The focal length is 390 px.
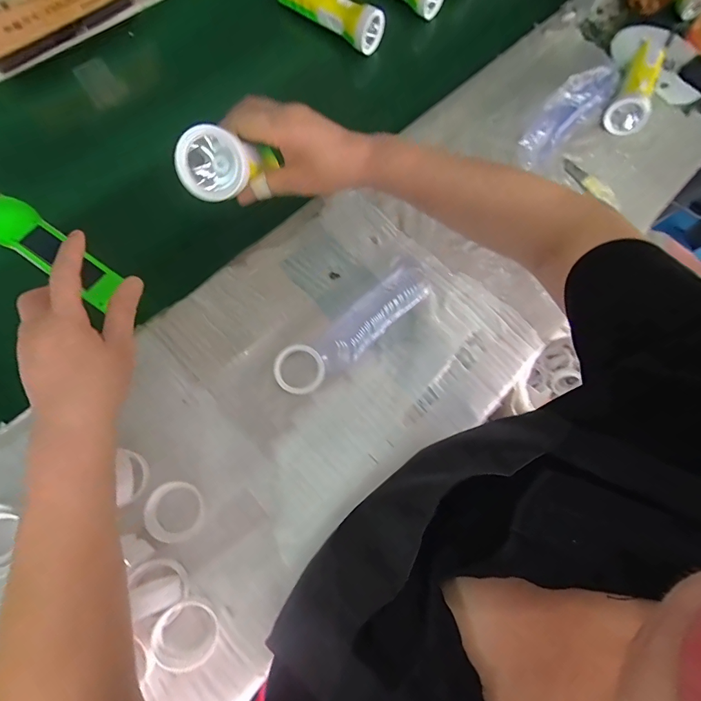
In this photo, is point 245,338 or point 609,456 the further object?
point 245,338

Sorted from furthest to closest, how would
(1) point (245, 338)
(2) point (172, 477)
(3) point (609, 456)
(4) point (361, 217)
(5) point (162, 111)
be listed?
1. (5) point (162, 111)
2. (4) point (361, 217)
3. (1) point (245, 338)
4. (2) point (172, 477)
5. (3) point (609, 456)

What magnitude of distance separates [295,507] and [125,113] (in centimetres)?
59.5

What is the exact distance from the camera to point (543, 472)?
229 mm

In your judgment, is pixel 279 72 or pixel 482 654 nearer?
pixel 482 654

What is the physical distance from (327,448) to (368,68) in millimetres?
533

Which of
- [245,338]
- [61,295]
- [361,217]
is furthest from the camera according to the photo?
[361,217]

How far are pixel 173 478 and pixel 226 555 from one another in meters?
0.090

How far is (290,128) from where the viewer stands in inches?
12.50

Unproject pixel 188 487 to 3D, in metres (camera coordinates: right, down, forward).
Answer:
(-0.161, 0.136, 0.385)

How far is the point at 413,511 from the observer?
0.250m

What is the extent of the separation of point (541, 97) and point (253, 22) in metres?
0.407

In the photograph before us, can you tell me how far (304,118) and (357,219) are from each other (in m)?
0.170

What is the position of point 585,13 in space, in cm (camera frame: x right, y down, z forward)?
(31.3, -44.8, 51.5)

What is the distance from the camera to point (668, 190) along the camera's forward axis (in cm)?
51.6

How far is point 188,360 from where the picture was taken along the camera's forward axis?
0.416 meters

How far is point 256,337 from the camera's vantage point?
43.2 centimetres

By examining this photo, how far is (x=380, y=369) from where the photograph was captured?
0.442 meters

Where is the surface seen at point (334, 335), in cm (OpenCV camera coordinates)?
(-1.8, -1.7, 43.9)

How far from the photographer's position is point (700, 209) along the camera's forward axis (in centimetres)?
93.1

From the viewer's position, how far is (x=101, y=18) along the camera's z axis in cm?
47.8

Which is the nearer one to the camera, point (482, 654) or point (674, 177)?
point (482, 654)

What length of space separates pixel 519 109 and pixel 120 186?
0.589 meters
